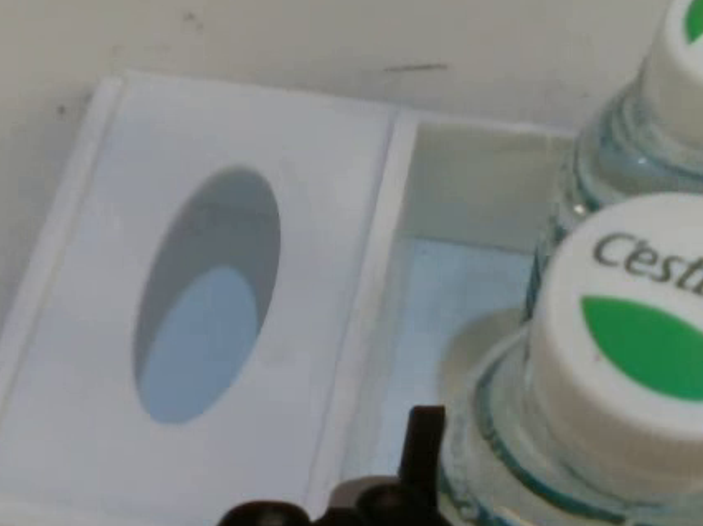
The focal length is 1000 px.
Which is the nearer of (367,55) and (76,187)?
(76,187)

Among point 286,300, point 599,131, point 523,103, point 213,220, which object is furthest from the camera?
point 523,103

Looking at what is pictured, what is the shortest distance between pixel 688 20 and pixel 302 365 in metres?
0.146

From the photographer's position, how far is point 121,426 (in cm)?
28.5

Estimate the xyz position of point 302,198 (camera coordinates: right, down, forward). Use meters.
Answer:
(-0.015, -0.020, 0.318)

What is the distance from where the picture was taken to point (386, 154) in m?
0.322

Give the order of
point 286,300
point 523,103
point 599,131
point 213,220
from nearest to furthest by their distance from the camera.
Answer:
1. point 599,131
2. point 286,300
3. point 213,220
4. point 523,103

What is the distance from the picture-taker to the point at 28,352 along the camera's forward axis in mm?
297

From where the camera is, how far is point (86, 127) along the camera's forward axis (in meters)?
0.332

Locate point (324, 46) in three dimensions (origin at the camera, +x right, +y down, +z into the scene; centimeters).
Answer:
(-1.2, -9.6, 44.8)

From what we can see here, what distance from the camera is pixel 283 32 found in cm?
45.4

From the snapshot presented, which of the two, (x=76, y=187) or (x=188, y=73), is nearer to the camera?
(x=76, y=187)

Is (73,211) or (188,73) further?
(188,73)

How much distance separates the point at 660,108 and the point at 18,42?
0.339 meters

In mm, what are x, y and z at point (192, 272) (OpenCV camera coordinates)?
(-59, 4, 373)

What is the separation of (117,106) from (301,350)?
0.359ft

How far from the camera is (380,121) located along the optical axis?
1.080 feet

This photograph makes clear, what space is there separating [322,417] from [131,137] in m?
0.118

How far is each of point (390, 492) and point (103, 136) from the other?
223 millimetres

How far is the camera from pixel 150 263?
1.023 ft

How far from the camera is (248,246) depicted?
37.5cm

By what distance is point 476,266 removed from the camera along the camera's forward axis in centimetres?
38.7

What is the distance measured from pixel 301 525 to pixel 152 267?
0.193 meters
